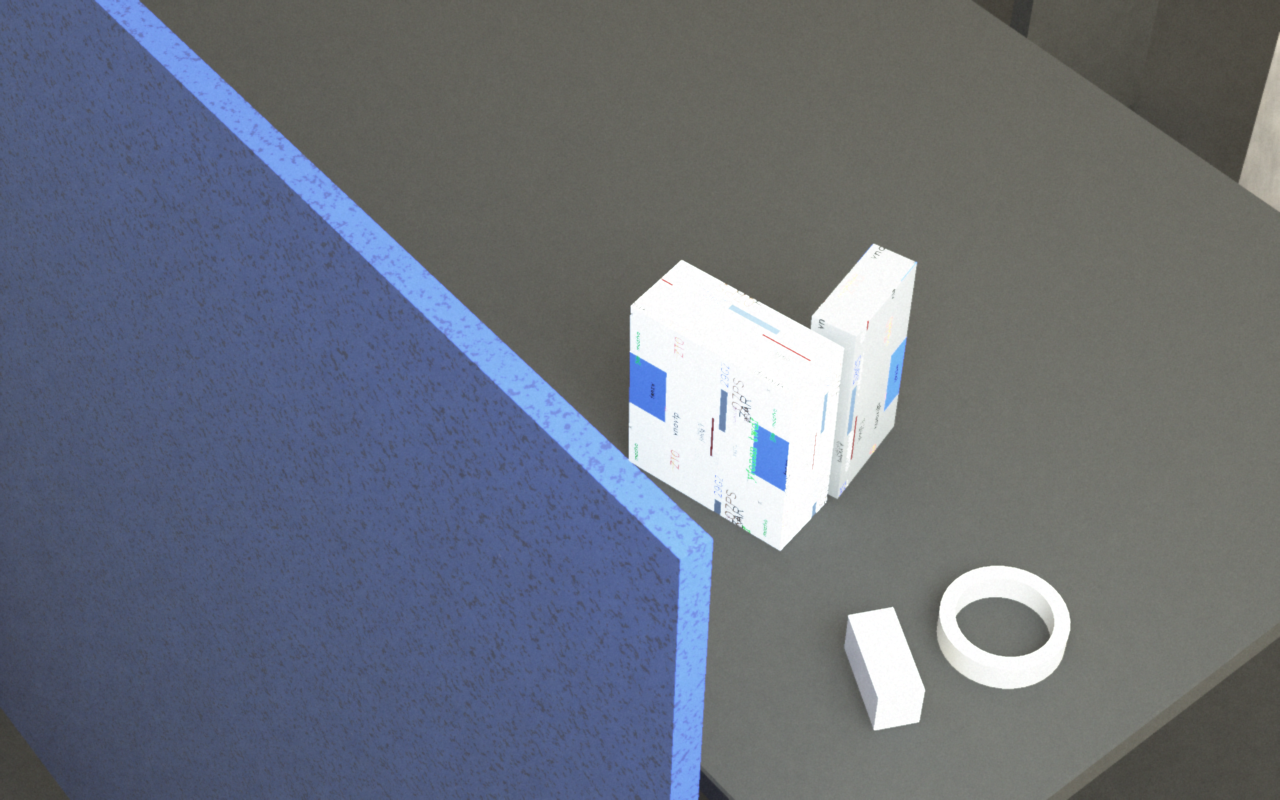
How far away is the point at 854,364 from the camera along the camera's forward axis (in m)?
1.738

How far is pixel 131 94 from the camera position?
1.379m

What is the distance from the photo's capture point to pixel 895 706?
5.516 ft

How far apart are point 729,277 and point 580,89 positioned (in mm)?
289

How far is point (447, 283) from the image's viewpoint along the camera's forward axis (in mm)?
2013

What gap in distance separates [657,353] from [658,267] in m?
0.284

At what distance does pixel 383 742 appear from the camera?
1.594 metres

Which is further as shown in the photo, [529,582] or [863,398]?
[863,398]

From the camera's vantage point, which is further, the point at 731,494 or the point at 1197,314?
the point at 1197,314

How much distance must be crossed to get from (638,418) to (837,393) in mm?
171

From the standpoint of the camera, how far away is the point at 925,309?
199.9 cm

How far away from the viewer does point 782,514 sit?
178.1 centimetres

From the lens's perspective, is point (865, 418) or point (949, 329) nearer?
point (865, 418)

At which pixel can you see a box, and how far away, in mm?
[883,668], 1686 mm

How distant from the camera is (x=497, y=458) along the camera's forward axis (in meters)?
1.190

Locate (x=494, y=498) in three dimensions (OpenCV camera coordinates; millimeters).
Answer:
(-77, 52, 1219)

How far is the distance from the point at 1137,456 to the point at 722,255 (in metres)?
0.409

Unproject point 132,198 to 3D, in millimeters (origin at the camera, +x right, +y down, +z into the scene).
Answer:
(-325, -129, 1471)
